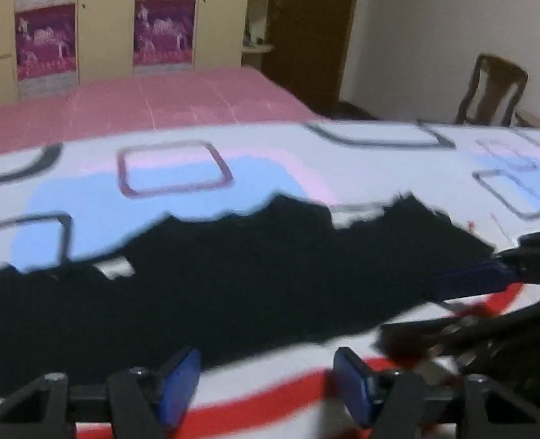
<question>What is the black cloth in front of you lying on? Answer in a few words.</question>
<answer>On a patterned sheet</answer>
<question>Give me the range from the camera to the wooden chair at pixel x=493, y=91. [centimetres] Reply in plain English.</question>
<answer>From the viewpoint of this photo, the wooden chair at pixel x=493, y=91 is 208 centimetres away.</answer>
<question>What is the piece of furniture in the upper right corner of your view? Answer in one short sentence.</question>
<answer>It is a wooden chair.</answer>
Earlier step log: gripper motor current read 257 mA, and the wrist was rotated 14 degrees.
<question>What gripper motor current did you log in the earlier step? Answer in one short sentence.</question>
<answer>The gripper motor current was 257 mA.</answer>
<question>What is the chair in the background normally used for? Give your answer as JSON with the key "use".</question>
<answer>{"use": "sitting on"}</answer>
